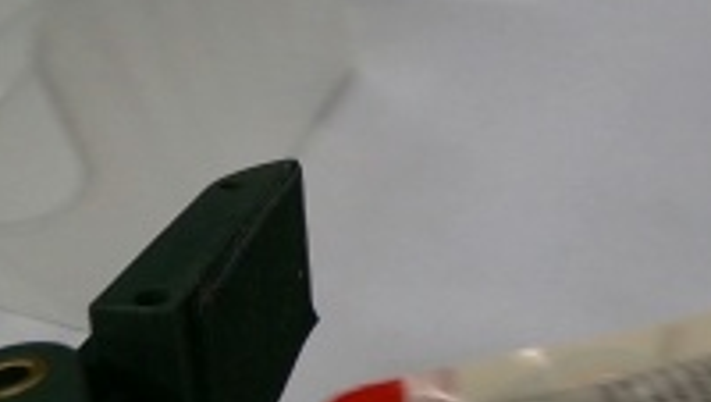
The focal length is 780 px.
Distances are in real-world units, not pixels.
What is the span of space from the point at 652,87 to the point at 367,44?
0.344 feet

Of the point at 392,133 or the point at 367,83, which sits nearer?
the point at 392,133

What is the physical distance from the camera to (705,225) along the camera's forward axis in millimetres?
189

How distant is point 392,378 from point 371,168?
0.083 m

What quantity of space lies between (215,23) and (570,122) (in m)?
0.106

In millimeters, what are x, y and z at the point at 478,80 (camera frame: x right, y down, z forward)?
(41, -40, 254)

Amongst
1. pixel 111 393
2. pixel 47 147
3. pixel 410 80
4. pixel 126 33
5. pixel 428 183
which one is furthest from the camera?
pixel 410 80

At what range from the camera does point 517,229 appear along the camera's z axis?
20.6 centimetres

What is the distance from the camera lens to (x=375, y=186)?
23.1cm

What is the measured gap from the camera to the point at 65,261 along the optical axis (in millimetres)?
184

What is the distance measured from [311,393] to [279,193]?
10.5cm

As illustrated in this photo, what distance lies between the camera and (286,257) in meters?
0.093

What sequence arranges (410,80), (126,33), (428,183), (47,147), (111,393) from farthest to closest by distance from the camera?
(410,80) > (428,183) > (47,147) > (126,33) > (111,393)

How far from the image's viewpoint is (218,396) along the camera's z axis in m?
0.076

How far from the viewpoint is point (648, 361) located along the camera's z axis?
152 mm

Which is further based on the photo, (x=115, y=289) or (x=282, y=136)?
(x=282, y=136)

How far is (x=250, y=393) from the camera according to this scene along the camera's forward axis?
8.3 centimetres

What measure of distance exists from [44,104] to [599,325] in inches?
5.73

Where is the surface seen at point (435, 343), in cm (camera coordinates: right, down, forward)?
(2.0, 3.4, 18.8)

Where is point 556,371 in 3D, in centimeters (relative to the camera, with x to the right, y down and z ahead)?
(4.2, 3.6, 15.7)

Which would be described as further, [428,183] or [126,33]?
[428,183]

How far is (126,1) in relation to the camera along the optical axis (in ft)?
0.545

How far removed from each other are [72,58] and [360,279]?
8.8 centimetres
